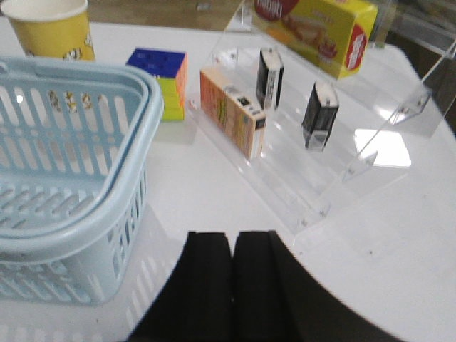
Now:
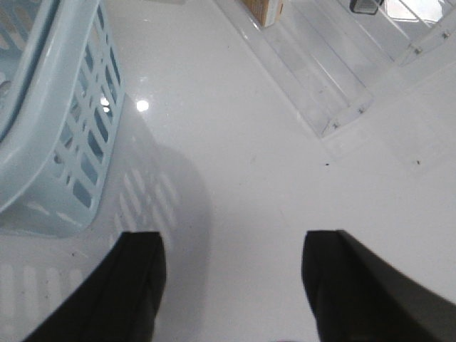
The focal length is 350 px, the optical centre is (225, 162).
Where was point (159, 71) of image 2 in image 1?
[173, 187]
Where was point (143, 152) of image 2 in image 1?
[158, 243]
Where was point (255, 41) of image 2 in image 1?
[243, 168]
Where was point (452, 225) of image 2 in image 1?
[403, 302]
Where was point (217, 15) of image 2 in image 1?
[216, 151]
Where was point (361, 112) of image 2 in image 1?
[323, 215]
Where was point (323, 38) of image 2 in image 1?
[292, 167]
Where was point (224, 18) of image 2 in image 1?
[221, 153]
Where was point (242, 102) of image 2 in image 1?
[234, 209]
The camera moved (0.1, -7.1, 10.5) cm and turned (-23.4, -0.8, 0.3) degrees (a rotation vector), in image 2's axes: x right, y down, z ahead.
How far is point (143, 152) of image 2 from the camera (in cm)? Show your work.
Same point in image 1: (158, 243)
Lens distortion: small
With the camera's turn undone = (158, 243) rotated by (23.4, 0.8, -0.3) degrees = (164, 98)
Parallax in y = 98 − 152 = -54 px
Pixels from centre = 98 − 162 = -64 px
Depth = (focal length × move down − pixels from centre × move ahead) ÷ parallax = (350 × (-7.1) − (-64) × 10.5) ÷ (-54) = (-2485 − (-672)) ÷ (-54) = -1813 ÷ (-54) = 33.6 cm
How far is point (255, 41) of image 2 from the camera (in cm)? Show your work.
Same point in image 1: (243, 168)
Lens distortion: small
With the camera's turn undone = (243, 168) rotated by (23.4, 0.8, -0.3) degrees = (249, 17)
Parallax in y = 17 − 41 = -24 px
Pixels from centre = 17 − 162 = -145 px
Depth = (focal length × move down − pixels from centre × move ahead) ÷ parallax = (350 × (-7.1) − (-145) × 10.5) ÷ (-24) = (-2485 − (-1522.5)) ÷ (-24) = -962.5 ÷ (-24) = 40.1 cm
